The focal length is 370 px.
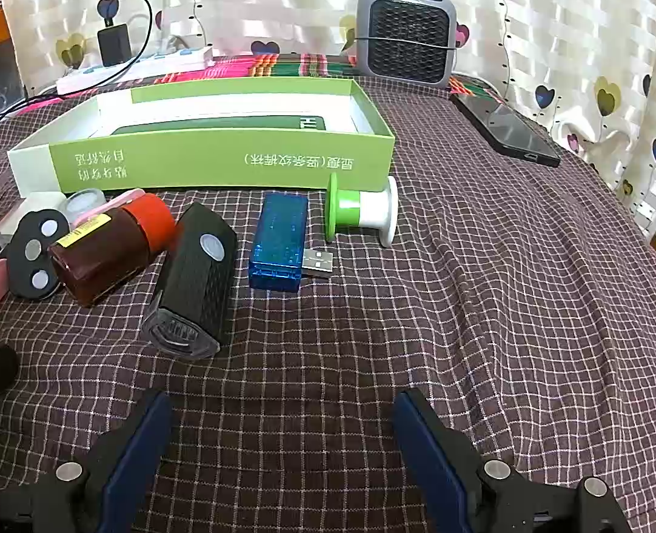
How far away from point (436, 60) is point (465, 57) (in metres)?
0.219

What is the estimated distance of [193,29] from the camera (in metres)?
0.497

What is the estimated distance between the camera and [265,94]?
299 mm

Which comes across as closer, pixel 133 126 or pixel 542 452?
pixel 542 452

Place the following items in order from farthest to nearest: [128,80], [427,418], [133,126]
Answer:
[128,80], [133,126], [427,418]

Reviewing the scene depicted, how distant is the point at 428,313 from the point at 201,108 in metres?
0.267

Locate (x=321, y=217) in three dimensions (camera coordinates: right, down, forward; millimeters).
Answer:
(-3, -25, 191)

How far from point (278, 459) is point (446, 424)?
57 millimetres

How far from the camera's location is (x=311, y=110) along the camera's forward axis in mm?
311

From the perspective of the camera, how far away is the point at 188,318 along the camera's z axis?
0.369ft

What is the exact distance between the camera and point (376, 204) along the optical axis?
0.166 meters

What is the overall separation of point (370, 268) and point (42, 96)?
63.7cm

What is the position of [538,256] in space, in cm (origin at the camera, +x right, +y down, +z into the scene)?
(12.3, -0.8, 19.2)

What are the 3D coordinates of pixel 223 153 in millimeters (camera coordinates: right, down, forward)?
(-54, -62, 188)

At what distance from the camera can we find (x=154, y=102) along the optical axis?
28.9cm

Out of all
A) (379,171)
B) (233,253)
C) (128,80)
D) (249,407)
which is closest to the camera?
(249,407)

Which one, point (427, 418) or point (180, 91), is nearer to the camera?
point (427, 418)

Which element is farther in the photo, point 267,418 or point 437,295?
point 437,295

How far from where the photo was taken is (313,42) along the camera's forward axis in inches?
21.07

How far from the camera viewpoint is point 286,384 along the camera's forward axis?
0.119m

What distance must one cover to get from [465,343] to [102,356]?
14.0cm

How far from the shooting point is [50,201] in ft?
0.549
